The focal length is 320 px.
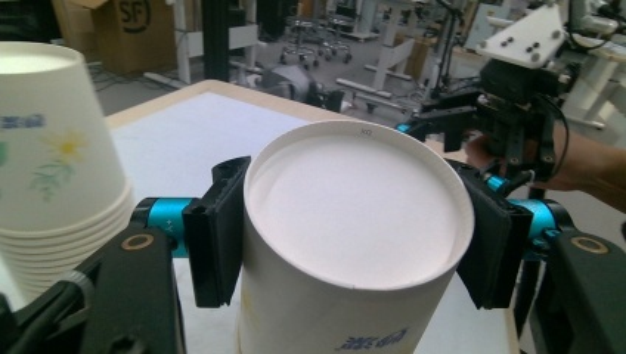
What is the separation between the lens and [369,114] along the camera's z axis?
90.86 inches

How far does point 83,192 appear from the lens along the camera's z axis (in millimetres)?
169

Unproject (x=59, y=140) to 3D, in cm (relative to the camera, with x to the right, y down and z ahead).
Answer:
(-12.1, -1.7, 15.2)

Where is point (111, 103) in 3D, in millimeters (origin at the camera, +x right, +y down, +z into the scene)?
(-1218, -439, 1920)

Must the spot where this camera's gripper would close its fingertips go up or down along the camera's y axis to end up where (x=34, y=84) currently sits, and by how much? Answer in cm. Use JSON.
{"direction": "up", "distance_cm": 4.7}

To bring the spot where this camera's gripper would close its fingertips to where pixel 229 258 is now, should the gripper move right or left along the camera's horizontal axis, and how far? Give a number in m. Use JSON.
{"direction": "left", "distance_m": 0.031}

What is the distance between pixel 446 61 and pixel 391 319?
6.272ft

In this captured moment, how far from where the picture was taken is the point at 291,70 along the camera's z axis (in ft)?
6.742

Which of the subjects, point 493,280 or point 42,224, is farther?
point 42,224

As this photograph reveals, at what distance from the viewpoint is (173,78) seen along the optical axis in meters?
2.311

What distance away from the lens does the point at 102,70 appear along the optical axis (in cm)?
232.7

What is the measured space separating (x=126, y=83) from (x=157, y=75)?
0.211 meters

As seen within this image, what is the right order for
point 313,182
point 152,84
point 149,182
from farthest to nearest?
point 152,84 > point 149,182 > point 313,182

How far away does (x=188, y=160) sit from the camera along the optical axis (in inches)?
15.91

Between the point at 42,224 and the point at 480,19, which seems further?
the point at 480,19

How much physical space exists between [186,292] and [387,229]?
8.64 inches

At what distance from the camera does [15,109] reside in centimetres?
13.7

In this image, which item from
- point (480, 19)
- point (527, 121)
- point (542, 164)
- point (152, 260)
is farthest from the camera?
point (480, 19)

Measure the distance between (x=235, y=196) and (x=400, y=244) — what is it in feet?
0.146

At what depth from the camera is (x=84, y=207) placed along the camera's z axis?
17.2 centimetres

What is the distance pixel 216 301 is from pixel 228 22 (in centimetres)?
141.1

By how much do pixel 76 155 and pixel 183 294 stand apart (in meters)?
0.138

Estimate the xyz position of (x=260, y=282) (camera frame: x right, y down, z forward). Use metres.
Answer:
(-0.013, 0.027, 0.081)

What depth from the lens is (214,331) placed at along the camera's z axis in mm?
230

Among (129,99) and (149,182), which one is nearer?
(149,182)

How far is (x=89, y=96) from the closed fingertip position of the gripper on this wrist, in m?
0.142

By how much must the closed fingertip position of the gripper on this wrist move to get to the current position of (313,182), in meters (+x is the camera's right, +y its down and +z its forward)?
(-0.009, -0.006, -0.020)
